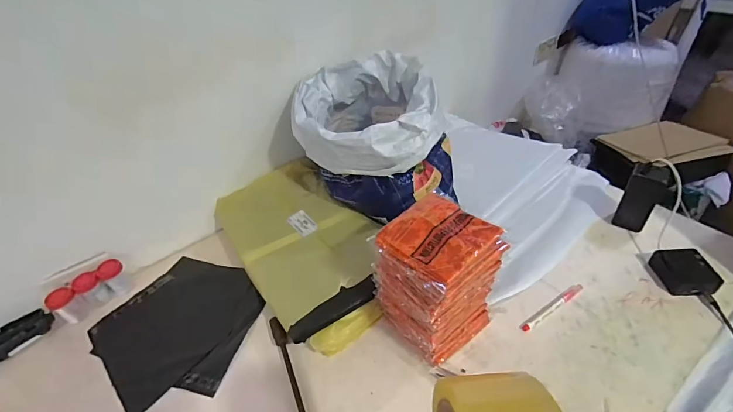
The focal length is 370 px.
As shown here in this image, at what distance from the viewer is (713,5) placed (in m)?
1.613

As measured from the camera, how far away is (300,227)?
76.5 cm

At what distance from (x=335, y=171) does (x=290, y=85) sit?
0.250 m

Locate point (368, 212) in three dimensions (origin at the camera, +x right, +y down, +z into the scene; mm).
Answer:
(4, 14, 772)

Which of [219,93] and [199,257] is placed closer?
[219,93]

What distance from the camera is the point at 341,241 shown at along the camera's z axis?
72.6 centimetres

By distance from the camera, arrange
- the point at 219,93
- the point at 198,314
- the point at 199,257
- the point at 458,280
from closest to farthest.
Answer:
the point at 458,280 < the point at 198,314 < the point at 219,93 < the point at 199,257

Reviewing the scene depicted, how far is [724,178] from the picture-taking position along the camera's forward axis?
1162 millimetres

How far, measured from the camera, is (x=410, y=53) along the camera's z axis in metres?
1.138

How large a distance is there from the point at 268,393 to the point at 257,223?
323 mm

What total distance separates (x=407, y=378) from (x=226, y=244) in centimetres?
49.8

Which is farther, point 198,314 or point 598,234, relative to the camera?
point 598,234

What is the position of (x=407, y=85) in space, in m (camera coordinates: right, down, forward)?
(0.084, -0.249, 0.765)

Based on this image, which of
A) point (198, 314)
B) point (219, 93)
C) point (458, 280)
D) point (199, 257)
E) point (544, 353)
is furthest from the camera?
point (199, 257)

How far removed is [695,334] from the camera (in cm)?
58.7

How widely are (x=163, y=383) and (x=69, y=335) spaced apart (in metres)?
0.252

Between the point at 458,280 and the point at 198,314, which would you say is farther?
the point at 198,314

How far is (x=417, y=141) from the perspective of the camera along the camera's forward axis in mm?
636

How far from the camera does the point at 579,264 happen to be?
692mm

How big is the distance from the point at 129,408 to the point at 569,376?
26.57 inches

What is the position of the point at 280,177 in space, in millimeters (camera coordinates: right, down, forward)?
(-202, -67, 869)

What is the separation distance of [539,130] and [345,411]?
1.223 meters

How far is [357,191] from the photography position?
29.07 inches
